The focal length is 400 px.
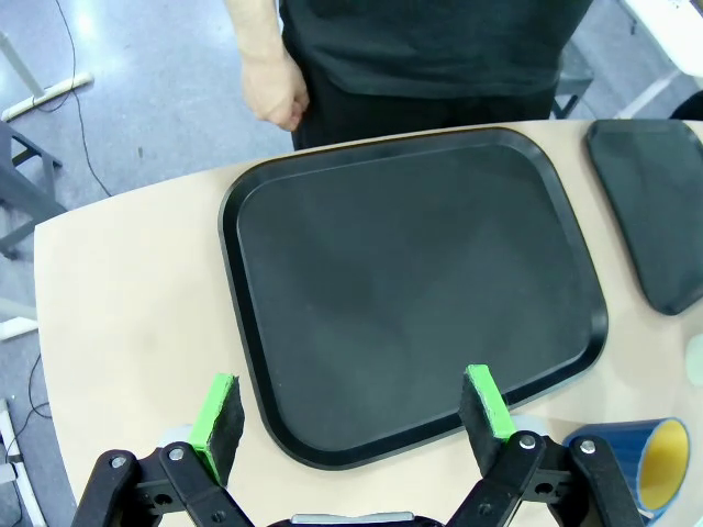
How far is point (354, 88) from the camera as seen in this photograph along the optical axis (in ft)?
1.442

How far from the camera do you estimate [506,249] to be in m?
0.364

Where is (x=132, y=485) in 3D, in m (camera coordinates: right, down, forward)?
(-0.055, 0.054, 0.080)

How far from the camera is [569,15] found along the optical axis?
31.8cm

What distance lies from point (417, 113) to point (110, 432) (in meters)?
0.484

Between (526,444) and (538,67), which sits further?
(538,67)

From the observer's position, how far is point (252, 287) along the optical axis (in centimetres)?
32.1

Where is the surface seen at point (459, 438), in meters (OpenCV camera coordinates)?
(0.095, 0.146, 0.316)

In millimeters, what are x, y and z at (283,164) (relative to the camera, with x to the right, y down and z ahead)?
(-59, -96, 345)

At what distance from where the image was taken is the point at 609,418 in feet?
1.111

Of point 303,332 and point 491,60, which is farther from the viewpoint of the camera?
point 491,60

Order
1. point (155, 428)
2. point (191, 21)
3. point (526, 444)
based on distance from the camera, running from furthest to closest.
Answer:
point (191, 21)
point (155, 428)
point (526, 444)

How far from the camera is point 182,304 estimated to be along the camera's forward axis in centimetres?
31.2

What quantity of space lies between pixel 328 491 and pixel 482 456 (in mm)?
228

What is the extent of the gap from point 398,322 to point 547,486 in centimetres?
24.4

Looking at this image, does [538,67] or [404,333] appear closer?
[404,333]

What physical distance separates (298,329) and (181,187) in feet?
0.555

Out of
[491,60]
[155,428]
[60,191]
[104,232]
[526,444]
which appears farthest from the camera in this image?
[60,191]

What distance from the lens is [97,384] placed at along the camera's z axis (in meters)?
0.283

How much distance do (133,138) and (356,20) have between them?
1.256 meters

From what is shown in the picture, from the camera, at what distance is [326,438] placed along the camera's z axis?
29.9 centimetres

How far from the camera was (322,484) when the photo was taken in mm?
291

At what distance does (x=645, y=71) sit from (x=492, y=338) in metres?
2.716
